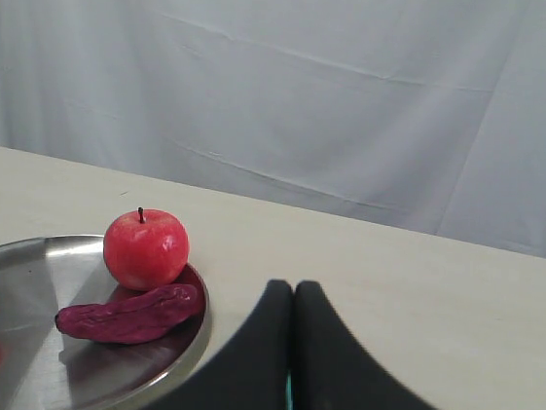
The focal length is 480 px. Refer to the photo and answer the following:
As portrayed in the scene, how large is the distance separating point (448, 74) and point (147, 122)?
0.647 metres

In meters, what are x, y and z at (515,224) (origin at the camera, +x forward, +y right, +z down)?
(0.993, 0.502, 0.040)

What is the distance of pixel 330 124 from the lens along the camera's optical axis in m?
1.007

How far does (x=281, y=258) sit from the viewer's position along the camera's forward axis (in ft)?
1.924

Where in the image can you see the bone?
(289, 406)

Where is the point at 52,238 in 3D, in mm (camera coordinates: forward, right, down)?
(535, -242, 36)

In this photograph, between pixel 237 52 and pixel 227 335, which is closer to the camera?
pixel 227 335

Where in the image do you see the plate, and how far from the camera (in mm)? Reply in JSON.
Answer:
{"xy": [30, 272], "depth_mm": 498}

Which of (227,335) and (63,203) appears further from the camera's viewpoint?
(63,203)

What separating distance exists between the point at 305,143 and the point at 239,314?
0.616 meters

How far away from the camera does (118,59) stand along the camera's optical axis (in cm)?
104.5

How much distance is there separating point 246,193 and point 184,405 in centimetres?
104.9

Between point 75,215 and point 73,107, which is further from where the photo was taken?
point 73,107

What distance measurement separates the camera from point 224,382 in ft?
0.234

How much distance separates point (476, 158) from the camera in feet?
3.151

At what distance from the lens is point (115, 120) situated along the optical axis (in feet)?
3.634

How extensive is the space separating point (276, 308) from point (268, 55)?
941 mm

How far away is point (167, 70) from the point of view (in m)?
1.033

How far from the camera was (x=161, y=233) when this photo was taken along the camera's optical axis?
47.5 centimetres
